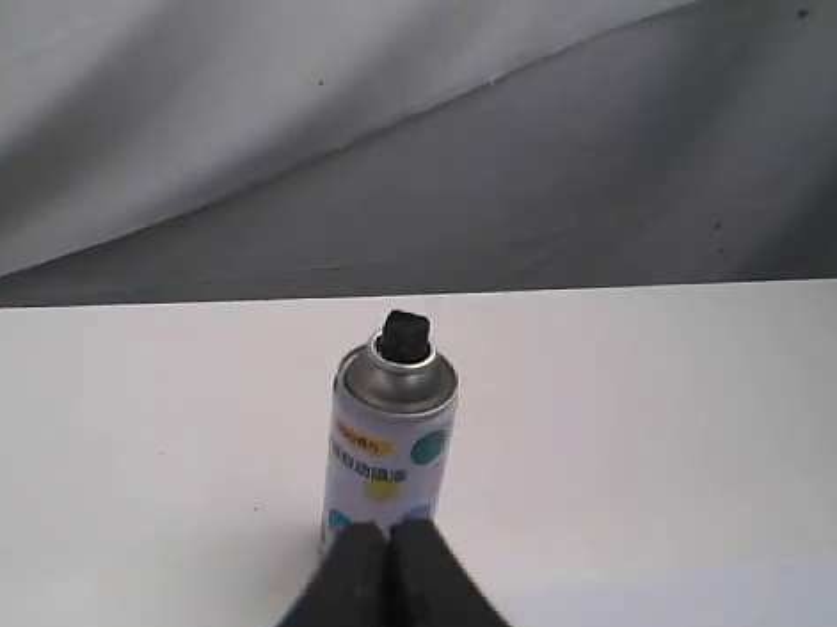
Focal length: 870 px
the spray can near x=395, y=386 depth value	39 cm
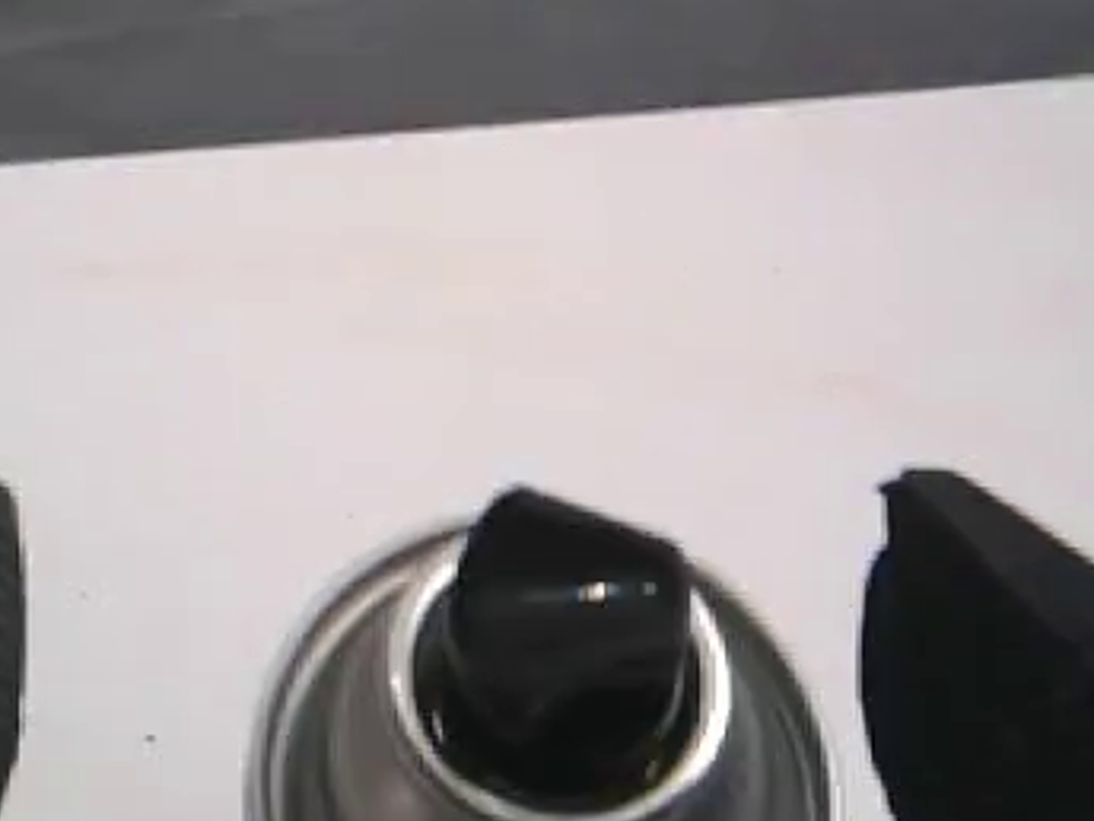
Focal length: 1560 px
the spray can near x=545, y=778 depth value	14 cm
